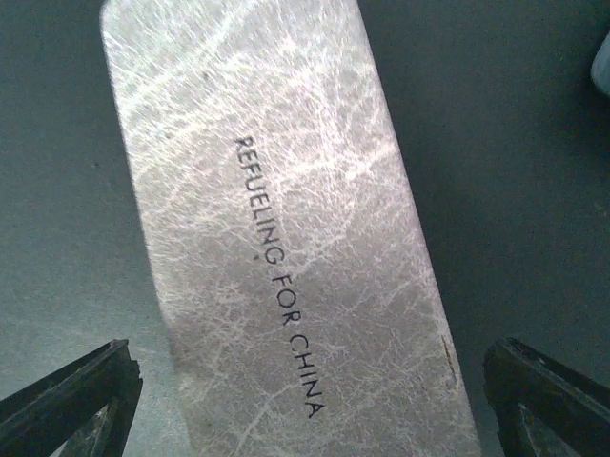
Looking at the image, does the cracked leather-like skin @ (219, 81) sit to the right of the end effector?
Answer: No
Distance of the cracked leather-like skin @ (219, 81) from the lens? Reply in plain English.
Answer: Measured from the camera, the cracked leather-like skin @ (219, 81) is 9.1cm away.
